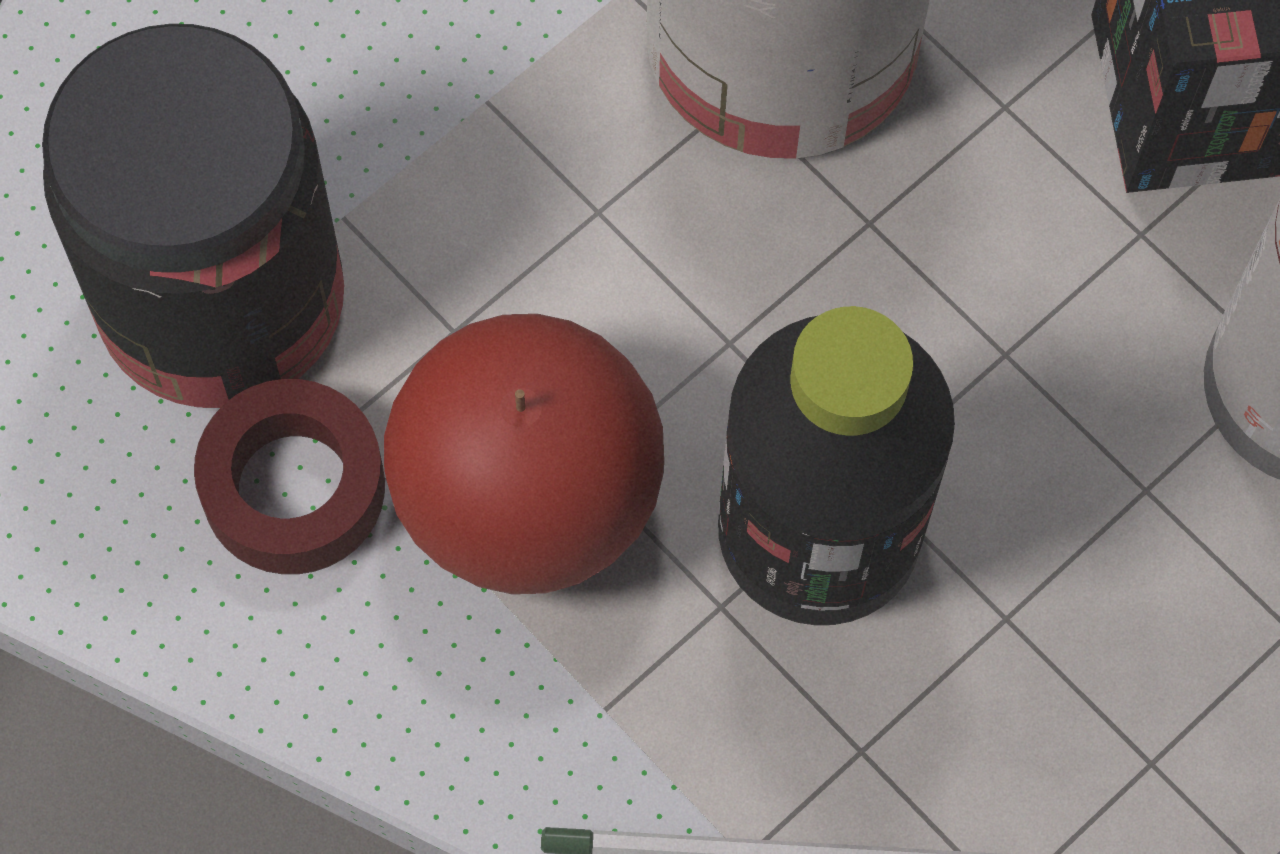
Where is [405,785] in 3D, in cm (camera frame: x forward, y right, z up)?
(84.9, -6.6, -10.1)

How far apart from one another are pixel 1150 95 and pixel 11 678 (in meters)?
1.007

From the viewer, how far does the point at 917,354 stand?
2.591ft

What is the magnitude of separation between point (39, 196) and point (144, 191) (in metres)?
0.133

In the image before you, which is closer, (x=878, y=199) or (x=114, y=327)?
(x=114, y=327)

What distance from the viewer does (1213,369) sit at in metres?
0.878

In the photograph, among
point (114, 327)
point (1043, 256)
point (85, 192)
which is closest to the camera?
point (85, 192)

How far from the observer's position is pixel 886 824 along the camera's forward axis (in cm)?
84.5

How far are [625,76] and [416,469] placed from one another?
6.74 inches

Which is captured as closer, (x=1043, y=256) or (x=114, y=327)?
(x=114, y=327)

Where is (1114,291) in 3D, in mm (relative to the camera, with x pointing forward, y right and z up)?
(903, 142, 41)

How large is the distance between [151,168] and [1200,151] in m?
0.311

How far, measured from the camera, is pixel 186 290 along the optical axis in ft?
2.630

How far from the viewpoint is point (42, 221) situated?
0.909 m

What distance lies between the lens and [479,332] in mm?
829

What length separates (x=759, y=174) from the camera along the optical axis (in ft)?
3.005

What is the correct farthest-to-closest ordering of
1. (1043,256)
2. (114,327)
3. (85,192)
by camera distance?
1. (1043,256)
2. (114,327)
3. (85,192)

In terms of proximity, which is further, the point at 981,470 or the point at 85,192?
the point at 981,470

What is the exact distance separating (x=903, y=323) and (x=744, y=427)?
128 millimetres

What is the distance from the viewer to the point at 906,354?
75.6 centimetres

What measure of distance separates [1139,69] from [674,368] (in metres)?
0.161

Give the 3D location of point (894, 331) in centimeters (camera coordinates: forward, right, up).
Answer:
(75.8, 6.4, 2.4)

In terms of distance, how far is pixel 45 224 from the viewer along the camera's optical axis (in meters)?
0.909
